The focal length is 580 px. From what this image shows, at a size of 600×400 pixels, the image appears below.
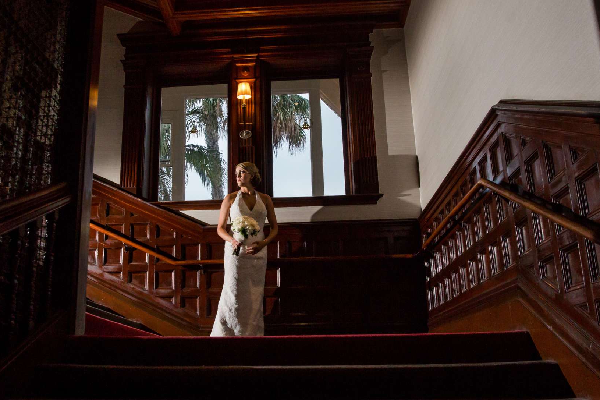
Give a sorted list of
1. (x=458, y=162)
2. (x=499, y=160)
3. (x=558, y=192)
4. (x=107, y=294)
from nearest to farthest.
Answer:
(x=558, y=192)
(x=499, y=160)
(x=458, y=162)
(x=107, y=294)

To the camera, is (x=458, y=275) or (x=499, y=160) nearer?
(x=499, y=160)

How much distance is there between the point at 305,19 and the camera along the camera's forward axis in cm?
740

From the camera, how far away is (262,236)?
17.1 feet

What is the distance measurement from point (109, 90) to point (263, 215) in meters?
3.56

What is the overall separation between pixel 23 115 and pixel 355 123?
483 centimetres

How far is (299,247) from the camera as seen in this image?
6.65m

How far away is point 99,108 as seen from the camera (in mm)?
7306

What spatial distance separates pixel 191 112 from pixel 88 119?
1507cm

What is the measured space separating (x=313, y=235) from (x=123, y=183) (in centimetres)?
240

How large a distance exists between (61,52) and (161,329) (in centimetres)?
353

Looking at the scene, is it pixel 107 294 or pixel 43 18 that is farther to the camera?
pixel 107 294

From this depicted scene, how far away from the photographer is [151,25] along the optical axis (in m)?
7.61

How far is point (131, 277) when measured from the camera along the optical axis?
6.17m

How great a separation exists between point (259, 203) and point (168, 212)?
192 centimetres

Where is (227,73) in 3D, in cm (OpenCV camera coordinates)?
(-96, -166, 766)

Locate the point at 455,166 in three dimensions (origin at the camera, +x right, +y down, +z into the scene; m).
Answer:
(1.27, -0.27, 4.92)

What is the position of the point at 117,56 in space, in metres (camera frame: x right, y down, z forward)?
(-2.40, -1.89, 7.58)

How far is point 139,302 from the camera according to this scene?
608 cm

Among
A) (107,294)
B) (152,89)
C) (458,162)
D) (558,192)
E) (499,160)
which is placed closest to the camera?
(558,192)

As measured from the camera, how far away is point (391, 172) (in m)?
7.00

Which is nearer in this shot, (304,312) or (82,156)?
(82,156)

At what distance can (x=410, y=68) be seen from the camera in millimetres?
7161
